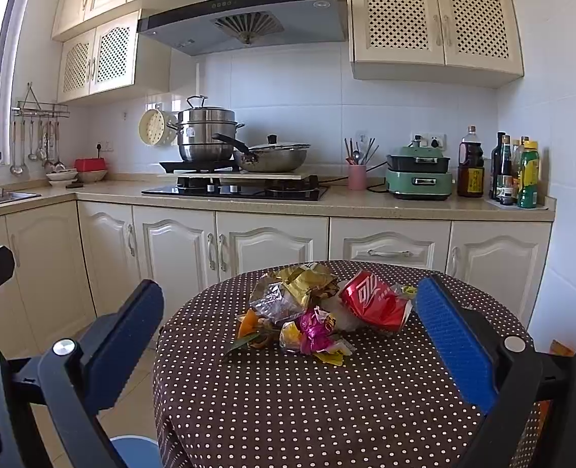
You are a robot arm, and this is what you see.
In camera coordinates, the spot at pixel 242,94 has a depth of 5.0 ft.
From the camera's viewpoint, the farther of the spot at pixel 266,249 and the spot at pixel 111,342 is the spot at pixel 266,249.
The picture puts the spot at pixel 121,163 at a depth of 6.0 ft.
Along the camera's viewing axis, the spot at pixel 103,198 is 4.0 ft out.
